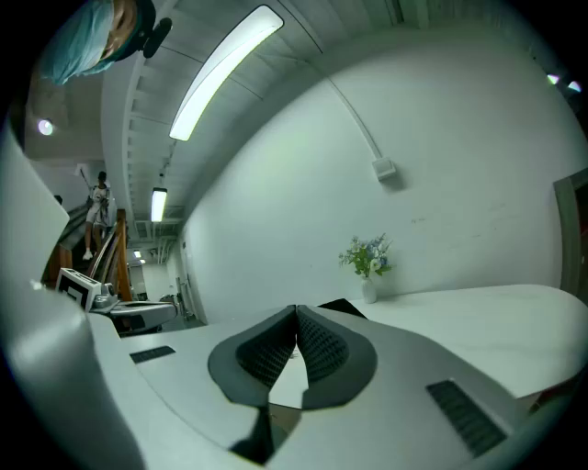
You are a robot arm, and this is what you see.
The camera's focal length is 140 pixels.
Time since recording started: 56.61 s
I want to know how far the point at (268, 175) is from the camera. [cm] 103.8 cm
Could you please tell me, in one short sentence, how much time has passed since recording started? 56.61 s have passed since recording started.
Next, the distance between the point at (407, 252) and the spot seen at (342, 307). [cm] 40.1 cm
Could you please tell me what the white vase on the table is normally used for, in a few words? Holding flowers
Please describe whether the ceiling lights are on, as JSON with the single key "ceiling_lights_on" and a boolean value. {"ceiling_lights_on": true}
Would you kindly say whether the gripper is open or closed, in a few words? Closed, fingertips together
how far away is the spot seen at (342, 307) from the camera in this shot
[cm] 60.7 cm
